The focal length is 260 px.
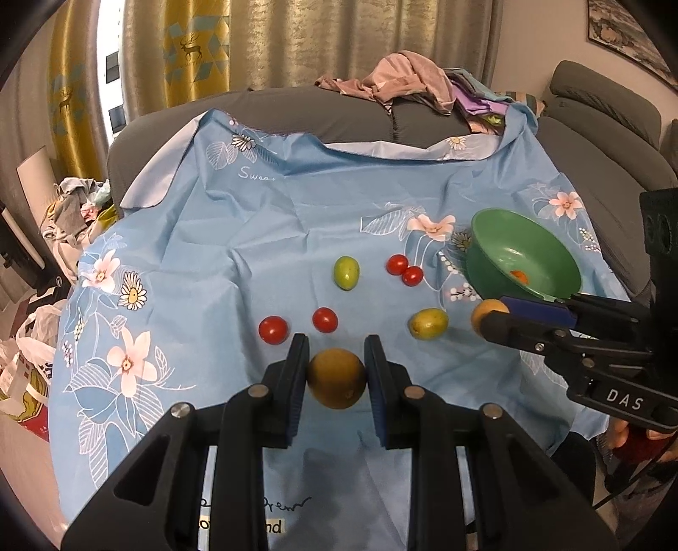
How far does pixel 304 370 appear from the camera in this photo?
0.101 m

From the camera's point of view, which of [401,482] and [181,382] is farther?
[181,382]

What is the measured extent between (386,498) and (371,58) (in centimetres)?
129.3

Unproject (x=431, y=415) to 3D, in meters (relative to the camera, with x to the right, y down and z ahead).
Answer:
(0.027, 0.041, 0.066)

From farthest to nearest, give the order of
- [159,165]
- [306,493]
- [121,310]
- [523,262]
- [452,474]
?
[159,165]
[523,262]
[121,310]
[306,493]
[452,474]

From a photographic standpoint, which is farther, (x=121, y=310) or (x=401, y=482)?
(x=121, y=310)

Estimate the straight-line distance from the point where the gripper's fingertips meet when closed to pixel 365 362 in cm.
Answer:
2.4

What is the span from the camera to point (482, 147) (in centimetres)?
60.7

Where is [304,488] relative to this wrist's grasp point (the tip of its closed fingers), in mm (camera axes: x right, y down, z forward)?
(-27, 127, 18)

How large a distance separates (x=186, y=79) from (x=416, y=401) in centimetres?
108.1

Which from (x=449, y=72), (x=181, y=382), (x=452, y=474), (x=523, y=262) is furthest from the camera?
(x=449, y=72)

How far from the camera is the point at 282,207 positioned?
1.363ft

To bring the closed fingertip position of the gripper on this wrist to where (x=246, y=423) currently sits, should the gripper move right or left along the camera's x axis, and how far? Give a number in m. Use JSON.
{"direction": "left", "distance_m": 0.026}

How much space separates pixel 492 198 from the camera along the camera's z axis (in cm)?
58.6

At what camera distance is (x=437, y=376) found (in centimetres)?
24.3

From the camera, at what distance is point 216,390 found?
22.3 cm

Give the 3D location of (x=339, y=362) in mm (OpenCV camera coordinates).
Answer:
(0, 35, 103)

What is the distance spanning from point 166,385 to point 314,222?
310mm

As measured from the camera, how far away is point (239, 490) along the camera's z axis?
1.56 inches

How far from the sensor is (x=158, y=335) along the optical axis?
0.253 m

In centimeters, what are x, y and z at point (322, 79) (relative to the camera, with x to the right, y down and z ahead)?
(-5.0, -55.3, 57.5)

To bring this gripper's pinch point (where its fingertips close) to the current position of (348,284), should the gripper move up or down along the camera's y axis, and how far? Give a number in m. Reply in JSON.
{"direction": "up", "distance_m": 0.026}

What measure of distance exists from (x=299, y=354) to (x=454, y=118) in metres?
0.833

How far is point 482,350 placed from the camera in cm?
24.9

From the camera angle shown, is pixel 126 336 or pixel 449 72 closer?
pixel 126 336

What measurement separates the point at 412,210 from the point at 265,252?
0.892 ft

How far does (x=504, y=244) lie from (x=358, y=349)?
331 mm
